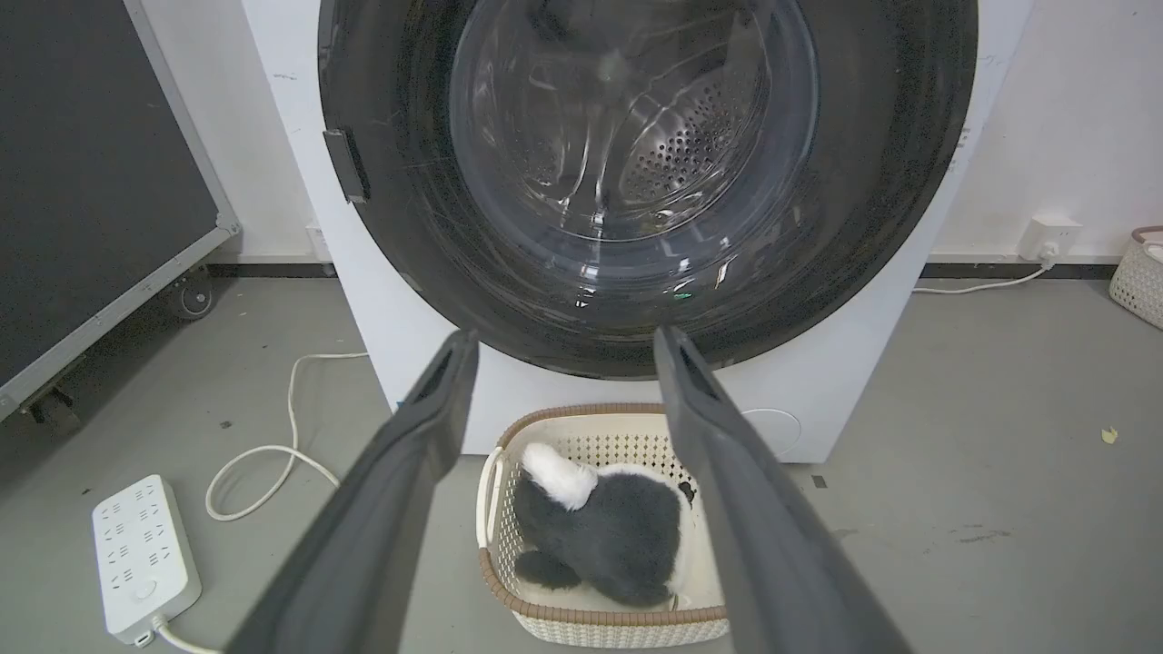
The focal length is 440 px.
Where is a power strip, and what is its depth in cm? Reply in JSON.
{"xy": [151, 584], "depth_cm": 51.0}
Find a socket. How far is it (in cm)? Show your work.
Position in the image: (1051, 228)
Edge pixels: (1037, 260), (1060, 216)
Apparent span = √((1060 − 1037)² + (260 − 216)²) = 50 px
Physical span ≈ 10.3 cm
Depth = focal length × physical span / apparent span = 440 × 10.3 / 50 = 90.6 cm
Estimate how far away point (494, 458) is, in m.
0.50
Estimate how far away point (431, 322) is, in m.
0.50
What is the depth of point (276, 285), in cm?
110.6
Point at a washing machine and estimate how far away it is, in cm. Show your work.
Position in the image: (603, 169)
Edge pixels: (323, 231), (937, 231)
Apparent span = 937 − 323 = 614 px
Physical span ≈ 59.7 cm
Depth = focal length × physical span / apparent span = 440 × 59.7 / 614 = 42.8 cm
